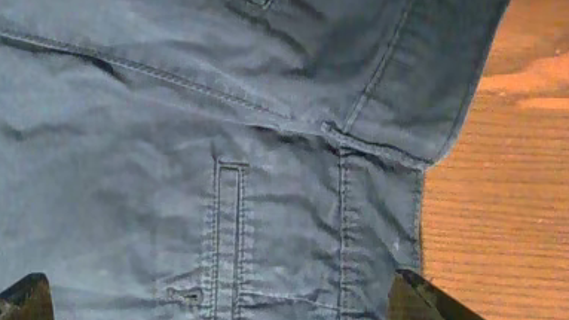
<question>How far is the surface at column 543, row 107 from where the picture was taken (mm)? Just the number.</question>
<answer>250</answer>
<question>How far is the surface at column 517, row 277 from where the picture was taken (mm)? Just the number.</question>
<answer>267</answer>
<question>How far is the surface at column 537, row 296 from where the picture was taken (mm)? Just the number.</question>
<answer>269</answer>
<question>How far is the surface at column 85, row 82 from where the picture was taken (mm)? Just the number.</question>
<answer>247</answer>
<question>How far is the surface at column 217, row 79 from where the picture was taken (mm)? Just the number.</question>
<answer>243</answer>
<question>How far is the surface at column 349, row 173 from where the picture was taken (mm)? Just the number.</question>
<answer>256</answer>
